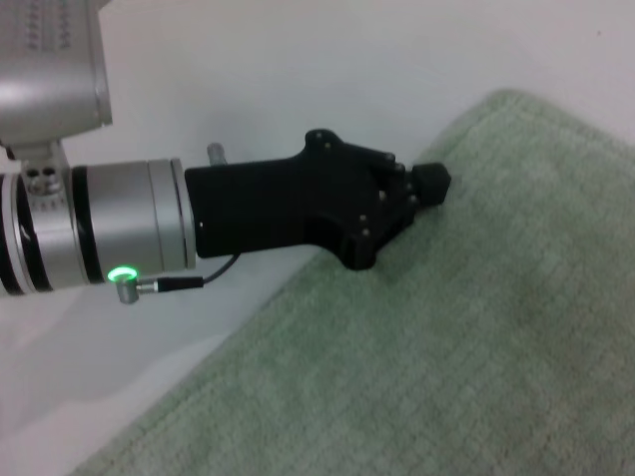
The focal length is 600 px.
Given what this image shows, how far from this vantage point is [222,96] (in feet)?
1.51

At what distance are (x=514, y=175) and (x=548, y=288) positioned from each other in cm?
7.1

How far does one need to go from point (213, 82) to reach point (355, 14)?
12.0cm

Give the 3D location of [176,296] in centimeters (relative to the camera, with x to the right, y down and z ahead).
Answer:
(-8.9, 3.7, 38.2)

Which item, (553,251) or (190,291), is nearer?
(553,251)

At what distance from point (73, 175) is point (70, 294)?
6.53 inches

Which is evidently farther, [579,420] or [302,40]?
[302,40]

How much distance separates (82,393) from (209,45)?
287 millimetres

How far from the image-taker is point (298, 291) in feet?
1.14

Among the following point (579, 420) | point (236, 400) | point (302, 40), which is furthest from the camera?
point (302, 40)

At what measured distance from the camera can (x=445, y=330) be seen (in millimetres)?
307

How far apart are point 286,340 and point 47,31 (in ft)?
0.63

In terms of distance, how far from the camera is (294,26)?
473 millimetres

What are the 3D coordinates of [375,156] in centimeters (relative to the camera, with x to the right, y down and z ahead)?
(3.1, -4.4, 32.2)

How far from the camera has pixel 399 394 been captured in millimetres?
297

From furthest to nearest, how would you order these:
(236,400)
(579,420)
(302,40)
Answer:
(302,40) > (236,400) > (579,420)

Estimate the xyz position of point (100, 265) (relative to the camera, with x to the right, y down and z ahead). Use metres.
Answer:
(-0.098, 0.013, 0.275)

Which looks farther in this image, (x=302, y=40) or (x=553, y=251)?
(x=302, y=40)

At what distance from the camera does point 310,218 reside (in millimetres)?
292

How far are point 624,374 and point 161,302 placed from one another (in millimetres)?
262

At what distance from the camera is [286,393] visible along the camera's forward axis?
1.045 ft

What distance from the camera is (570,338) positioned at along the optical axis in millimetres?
284

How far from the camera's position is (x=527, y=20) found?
1.317 feet
